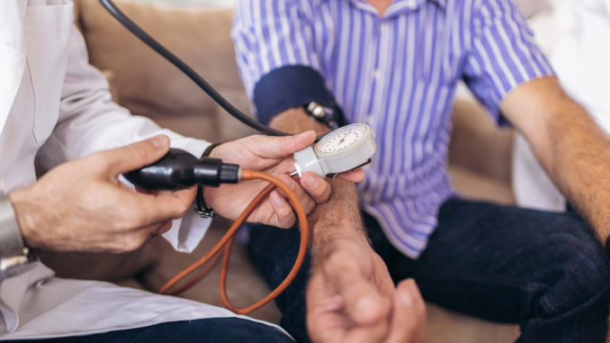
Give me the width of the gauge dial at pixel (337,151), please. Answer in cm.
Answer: 5 centimetres
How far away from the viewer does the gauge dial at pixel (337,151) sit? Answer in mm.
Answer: 744 millimetres
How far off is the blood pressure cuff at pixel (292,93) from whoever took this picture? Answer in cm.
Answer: 100 centimetres
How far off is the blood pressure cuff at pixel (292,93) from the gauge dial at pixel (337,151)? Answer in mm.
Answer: 288 millimetres
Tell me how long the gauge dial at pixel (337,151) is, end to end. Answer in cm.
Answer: 11 centimetres
